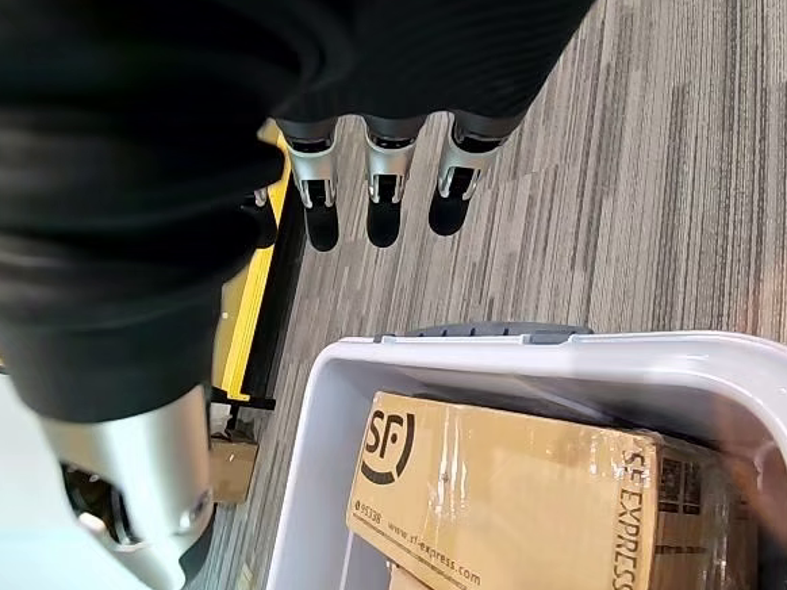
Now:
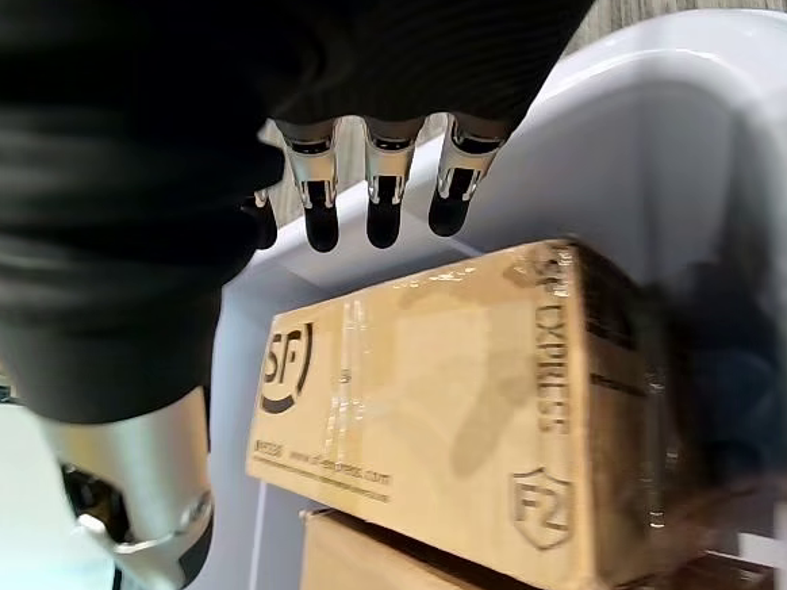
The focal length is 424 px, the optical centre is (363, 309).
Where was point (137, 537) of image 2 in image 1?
on the gripper
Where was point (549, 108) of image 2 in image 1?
[683, 349]
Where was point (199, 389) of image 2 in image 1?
on the gripper
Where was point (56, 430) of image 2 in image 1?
on the gripper
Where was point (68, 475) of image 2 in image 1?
on the gripper
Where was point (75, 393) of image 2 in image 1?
on the gripper
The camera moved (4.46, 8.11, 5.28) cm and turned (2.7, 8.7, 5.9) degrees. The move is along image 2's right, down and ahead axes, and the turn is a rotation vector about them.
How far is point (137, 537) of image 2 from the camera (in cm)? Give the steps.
In image 1: it moves with the camera, so can't triangulate
Depth by eye: about 7.0 cm
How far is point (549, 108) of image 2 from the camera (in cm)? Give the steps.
In image 1: (683, 349)
Lens distortion: small
Corrected for the turn = (683, 349) rotated by (-2.7, -8.7, -5.9) degrees = (596, 337)
Parallax in y = 337 - 108 = 229 px
Pixels from centre = 337 - 309 = 28 px
Depth = (focal length * move down - pixels from centre * move ahead) / parallax = (424 * 8.11 - 28 * 5.28) / 229 = (3438.64 - 147.84) / 229 = 3290.8 / 229 = 14.4 cm
